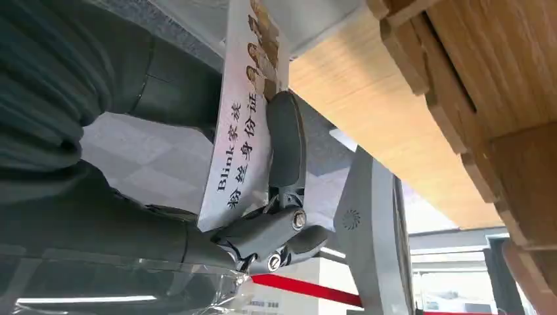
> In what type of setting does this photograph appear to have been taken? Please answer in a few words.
An indoor room, possibly an office
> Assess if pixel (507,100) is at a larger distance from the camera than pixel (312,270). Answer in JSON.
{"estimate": false}
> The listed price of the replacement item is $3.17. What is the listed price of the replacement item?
The listed price of the replacement item is $3.17.
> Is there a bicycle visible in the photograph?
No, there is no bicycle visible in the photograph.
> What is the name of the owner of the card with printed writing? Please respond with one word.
Unknown
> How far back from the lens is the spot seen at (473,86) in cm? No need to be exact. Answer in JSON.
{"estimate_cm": 12}
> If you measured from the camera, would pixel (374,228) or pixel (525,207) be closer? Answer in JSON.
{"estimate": "pixel (525,207)"}
